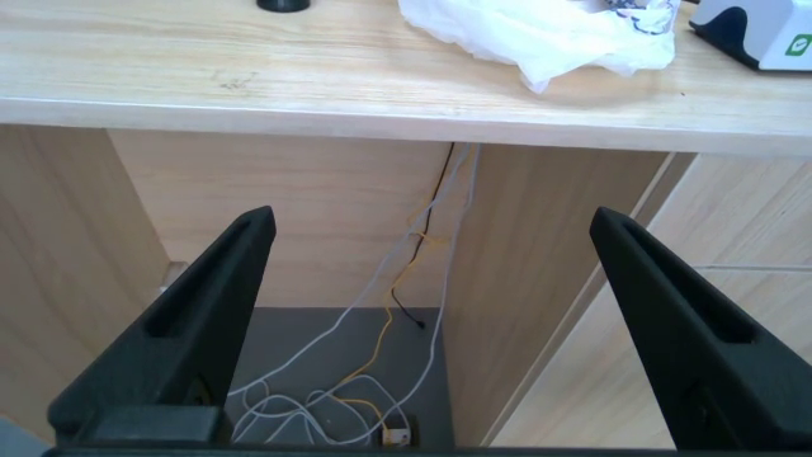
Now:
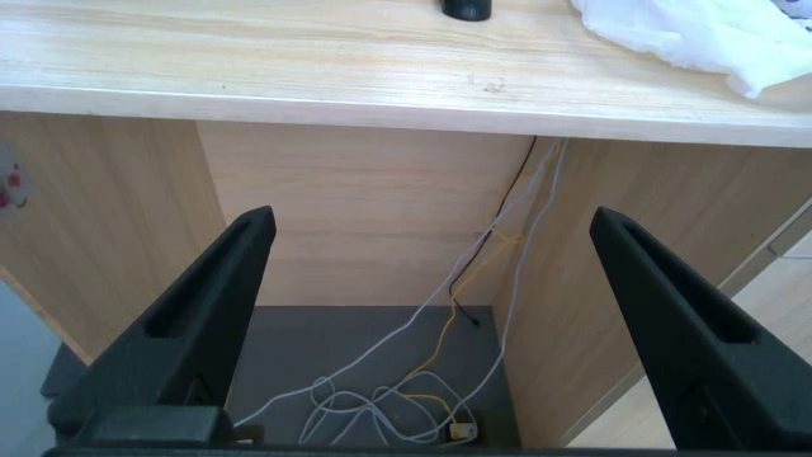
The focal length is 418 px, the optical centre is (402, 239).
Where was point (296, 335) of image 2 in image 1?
hidden
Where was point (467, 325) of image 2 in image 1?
[410, 327]
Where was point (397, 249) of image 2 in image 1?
[331, 250]
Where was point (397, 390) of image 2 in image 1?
[332, 394]
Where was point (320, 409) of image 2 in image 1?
[251, 413]
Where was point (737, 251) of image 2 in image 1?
[594, 256]
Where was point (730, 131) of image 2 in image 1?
[512, 127]
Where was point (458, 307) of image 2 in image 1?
[399, 309]
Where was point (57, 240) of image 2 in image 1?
out of view
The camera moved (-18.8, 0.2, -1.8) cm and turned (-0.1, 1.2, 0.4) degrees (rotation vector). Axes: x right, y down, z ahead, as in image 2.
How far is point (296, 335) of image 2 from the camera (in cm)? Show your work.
In image 1: hidden, so can't triangulate
Depth ≈ 116.7 cm
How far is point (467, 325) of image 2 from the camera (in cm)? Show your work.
In image 1: (410, 327)
Lens distortion: small
Without the rotation = (410, 327) rotated by (0.1, -1.2, -0.4) degrees = (402, 326)
Shift in x = 402 - 467 = -65 px
Pixels from centre = 402 - 402 = 0 px
Depth = (focal length · move right - pixels from centre · move ahead) / shift = (418 · (-18.8) - 0 · (-1.8)) / (-65) = (-7858.4 - 0) / (-65) = -7858.4 / (-65) = 120.9 cm
